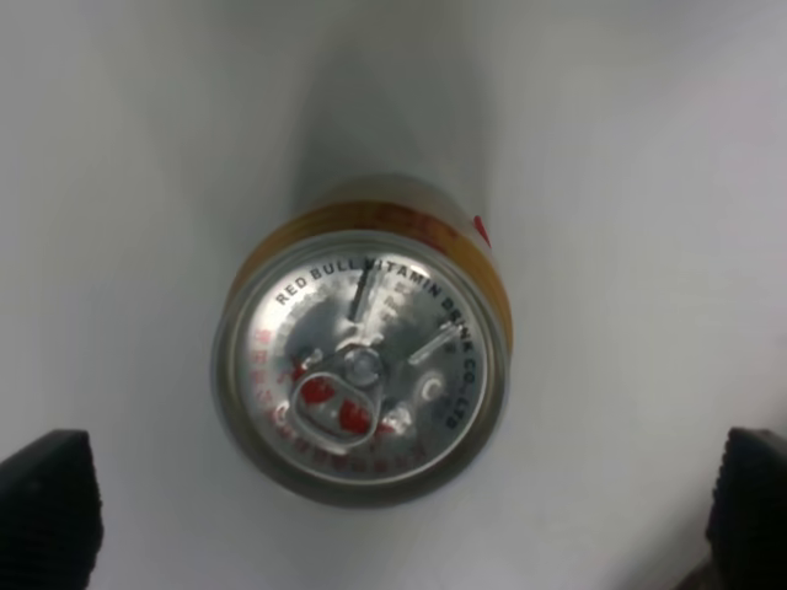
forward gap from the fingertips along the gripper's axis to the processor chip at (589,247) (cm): Not in the image
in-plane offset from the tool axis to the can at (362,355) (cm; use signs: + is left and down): [+1.0, -0.9]
